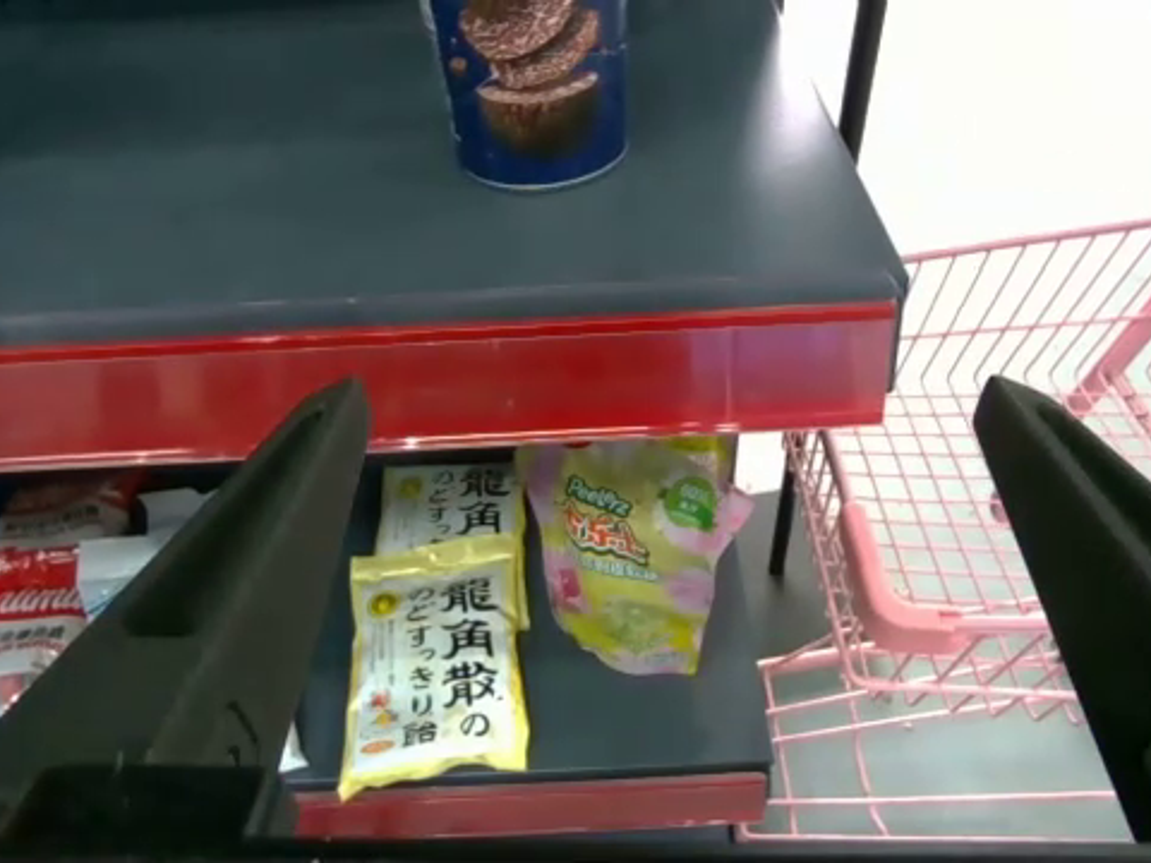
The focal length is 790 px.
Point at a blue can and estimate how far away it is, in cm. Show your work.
Position in the image: (528, 87)
Endpoints: (449, 94), (624, 94)
Apparent span = 624 - 449 = 175 px
True span ≈ 5.9 cm
Distance from the camera = focal length × true span / apparent span = 790 × 5.9 / 175 = 26.6 cm
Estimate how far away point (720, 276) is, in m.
0.24
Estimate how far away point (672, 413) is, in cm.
24.9
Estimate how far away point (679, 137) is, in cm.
29.7
